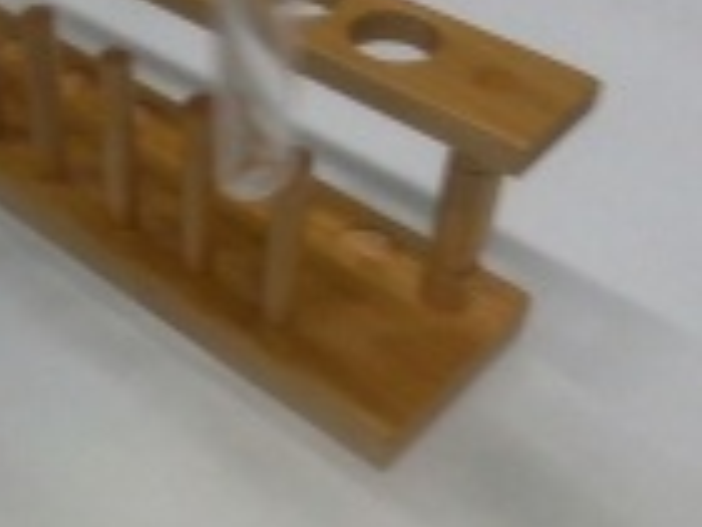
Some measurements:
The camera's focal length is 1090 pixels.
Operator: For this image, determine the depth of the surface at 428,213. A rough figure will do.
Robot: The surface at 428,213 sits about 36 centimetres away.
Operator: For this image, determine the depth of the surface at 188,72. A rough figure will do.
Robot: The surface at 188,72 sits about 40 centimetres away.
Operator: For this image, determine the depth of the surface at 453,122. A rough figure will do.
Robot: The surface at 453,122 sits about 26 centimetres away.
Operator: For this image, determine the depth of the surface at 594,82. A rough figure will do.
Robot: The surface at 594,82 sits about 27 centimetres away.
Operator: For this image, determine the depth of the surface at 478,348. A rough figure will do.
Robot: The surface at 478,348 sits about 30 centimetres away.
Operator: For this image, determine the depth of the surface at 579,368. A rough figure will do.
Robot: The surface at 579,368 sits about 32 centimetres away.
